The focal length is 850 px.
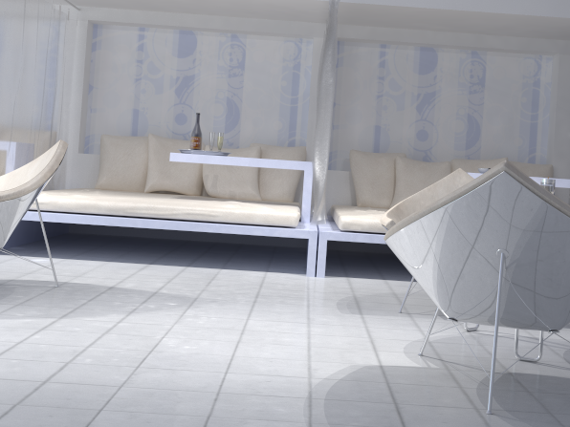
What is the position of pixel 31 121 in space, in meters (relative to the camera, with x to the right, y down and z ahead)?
(-1.90, -0.69, 6.40)

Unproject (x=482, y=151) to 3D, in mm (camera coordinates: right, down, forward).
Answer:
(1802, -566, 7649)

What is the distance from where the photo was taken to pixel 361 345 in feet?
11.3

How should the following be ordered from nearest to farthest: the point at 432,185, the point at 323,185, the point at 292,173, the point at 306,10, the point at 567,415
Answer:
the point at 567,415, the point at 432,185, the point at 323,185, the point at 306,10, the point at 292,173

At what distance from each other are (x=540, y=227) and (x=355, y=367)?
0.87 m

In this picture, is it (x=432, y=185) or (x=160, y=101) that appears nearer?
(x=432, y=185)

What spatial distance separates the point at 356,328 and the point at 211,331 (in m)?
0.68

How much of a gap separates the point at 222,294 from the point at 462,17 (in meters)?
3.42

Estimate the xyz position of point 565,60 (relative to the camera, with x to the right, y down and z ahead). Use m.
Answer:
(2.50, -1.36, 7.39)

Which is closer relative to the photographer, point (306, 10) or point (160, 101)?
point (306, 10)

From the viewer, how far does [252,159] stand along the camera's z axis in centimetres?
629

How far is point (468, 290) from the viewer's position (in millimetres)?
2795

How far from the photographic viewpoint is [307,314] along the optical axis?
4079 millimetres

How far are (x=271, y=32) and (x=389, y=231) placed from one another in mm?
4846

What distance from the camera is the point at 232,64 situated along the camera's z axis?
7667 millimetres

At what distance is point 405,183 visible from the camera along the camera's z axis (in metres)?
7.27

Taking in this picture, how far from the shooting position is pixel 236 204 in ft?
19.1

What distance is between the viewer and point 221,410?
243cm

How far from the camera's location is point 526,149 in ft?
25.1

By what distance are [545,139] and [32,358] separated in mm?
5829

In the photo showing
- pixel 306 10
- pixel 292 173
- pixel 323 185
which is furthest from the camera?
pixel 292 173

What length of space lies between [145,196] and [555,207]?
14.9 ft

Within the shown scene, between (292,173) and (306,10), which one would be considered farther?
(292,173)
